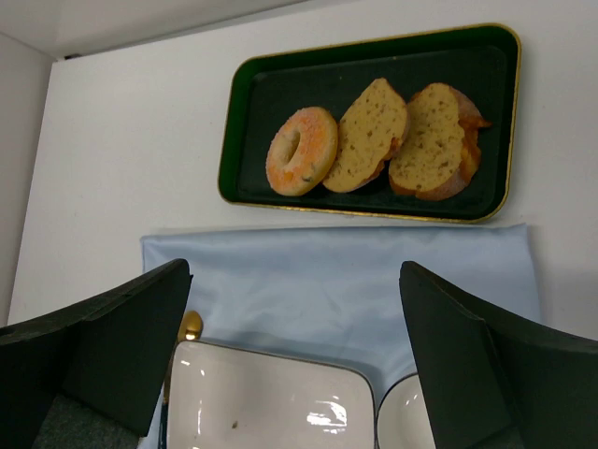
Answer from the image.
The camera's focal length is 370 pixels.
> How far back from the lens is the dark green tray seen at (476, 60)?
34.6 centimeters
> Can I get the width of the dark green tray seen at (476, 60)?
18.1 centimeters
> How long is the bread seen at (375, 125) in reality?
10.8 centimeters
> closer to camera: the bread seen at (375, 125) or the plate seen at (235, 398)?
the bread
